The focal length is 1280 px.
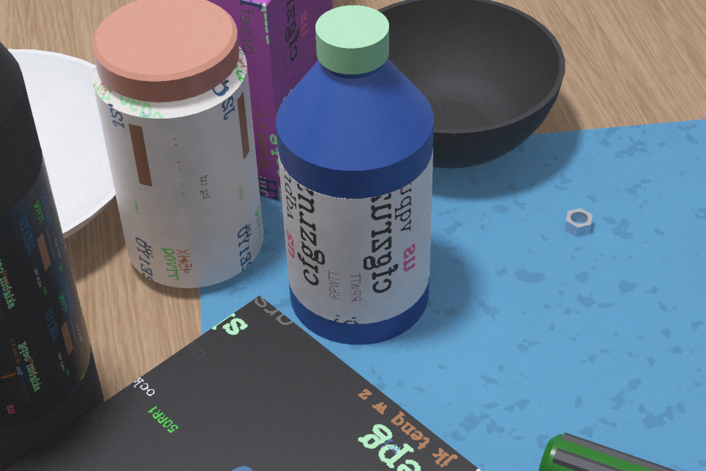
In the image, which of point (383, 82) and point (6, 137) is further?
point (383, 82)

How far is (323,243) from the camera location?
0.56 m

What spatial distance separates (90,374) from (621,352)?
24.4 cm

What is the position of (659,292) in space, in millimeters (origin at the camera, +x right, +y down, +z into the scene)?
(150, 28, 627)

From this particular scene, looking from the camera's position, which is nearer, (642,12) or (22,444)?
(22,444)

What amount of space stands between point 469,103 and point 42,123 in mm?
242

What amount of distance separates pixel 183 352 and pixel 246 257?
2.93 inches

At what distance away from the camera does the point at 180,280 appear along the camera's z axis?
624mm

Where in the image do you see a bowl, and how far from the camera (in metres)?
[476, 73], 0.734 metres

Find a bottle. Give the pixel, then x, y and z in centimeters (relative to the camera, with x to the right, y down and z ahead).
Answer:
(356, 185), at (0.1, -2.1, 53.6)

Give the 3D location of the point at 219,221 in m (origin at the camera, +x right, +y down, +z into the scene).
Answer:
(-0.063, -0.006, 0.604)

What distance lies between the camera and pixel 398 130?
533mm

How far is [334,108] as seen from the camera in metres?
0.53

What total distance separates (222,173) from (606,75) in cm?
27.7

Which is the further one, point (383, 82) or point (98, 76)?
point (98, 76)

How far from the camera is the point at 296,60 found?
2.109ft

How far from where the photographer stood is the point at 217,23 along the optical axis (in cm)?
56.8

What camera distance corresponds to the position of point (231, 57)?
1.835 ft

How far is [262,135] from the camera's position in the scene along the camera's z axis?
65.0 cm
